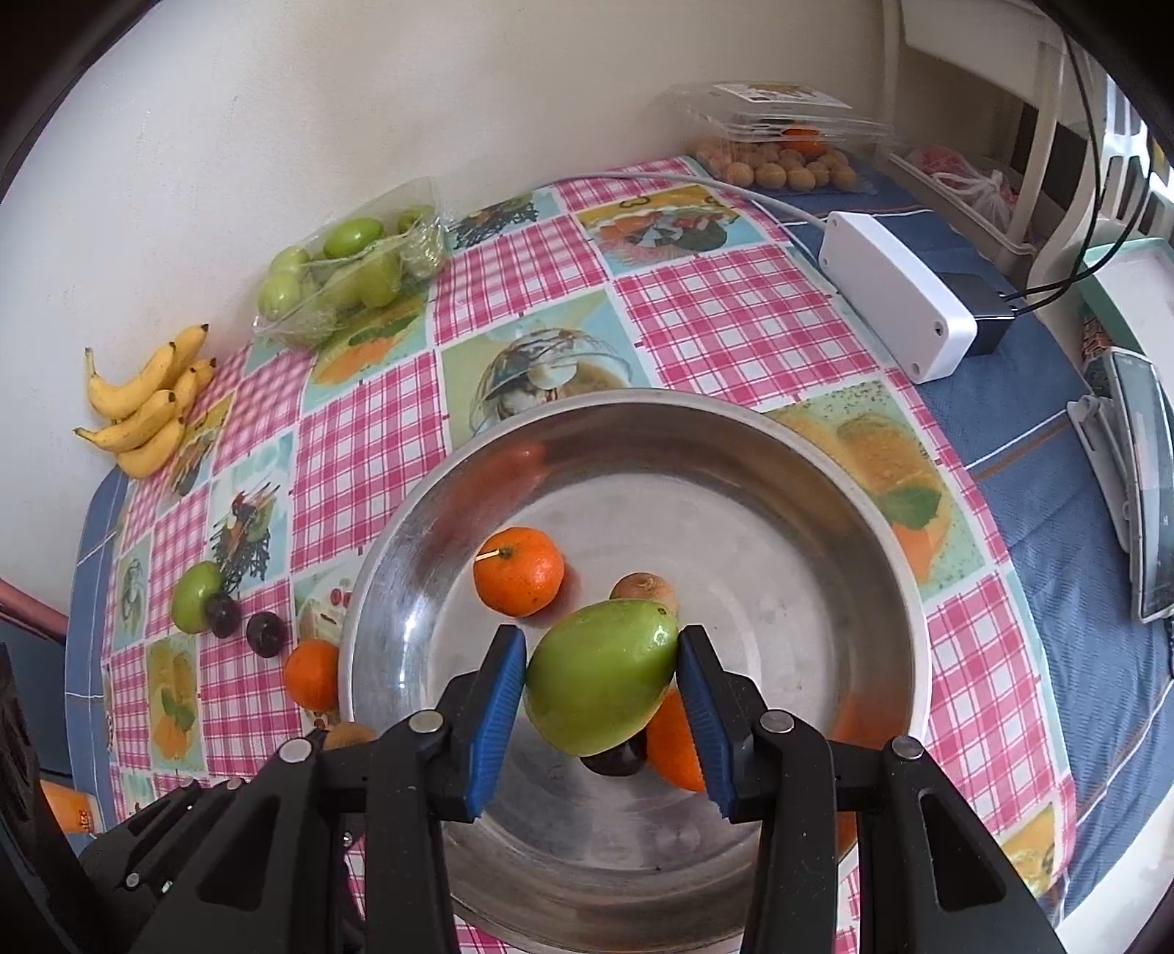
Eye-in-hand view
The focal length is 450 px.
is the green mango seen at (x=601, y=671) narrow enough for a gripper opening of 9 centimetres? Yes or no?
Yes
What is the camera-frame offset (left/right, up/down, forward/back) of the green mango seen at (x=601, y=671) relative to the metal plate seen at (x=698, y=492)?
Left: 4.4 centimetres, down: 5.2 centimetres and back: 8.2 centimetres
